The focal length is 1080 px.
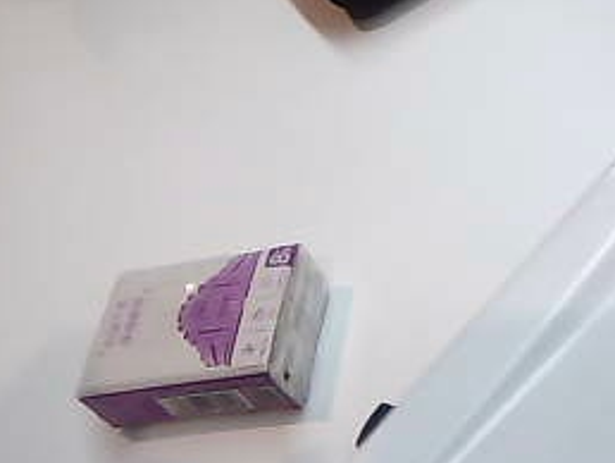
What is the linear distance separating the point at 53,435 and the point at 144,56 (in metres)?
0.229

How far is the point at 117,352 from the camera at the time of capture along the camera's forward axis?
36.8cm

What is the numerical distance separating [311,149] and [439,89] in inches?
2.27

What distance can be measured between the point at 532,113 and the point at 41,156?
252 mm

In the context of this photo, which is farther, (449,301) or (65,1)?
(65,1)

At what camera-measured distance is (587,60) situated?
1.333ft

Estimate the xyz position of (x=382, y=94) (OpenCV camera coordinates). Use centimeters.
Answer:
(3.1, -5.7, 44.9)

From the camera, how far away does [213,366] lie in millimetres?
344

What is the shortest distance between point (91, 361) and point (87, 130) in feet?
0.625

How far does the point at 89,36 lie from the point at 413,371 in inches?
13.11

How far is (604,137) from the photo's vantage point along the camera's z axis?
14.80 inches

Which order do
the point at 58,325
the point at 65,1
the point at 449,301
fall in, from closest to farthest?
the point at 449,301 < the point at 58,325 < the point at 65,1

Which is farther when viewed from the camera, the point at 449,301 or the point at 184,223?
the point at 184,223

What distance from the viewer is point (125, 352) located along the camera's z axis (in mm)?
366

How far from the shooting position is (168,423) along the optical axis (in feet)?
1.230

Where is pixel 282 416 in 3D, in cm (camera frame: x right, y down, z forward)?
(-0.8, 6.1, 35.4)

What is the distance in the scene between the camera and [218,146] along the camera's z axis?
1.559 ft

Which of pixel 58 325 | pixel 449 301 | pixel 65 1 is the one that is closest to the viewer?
pixel 449 301

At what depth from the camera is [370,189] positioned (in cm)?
41.2

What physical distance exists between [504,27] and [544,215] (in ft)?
0.366

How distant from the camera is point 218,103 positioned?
0.499m

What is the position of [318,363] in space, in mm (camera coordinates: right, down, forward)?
(4, 45, 363)
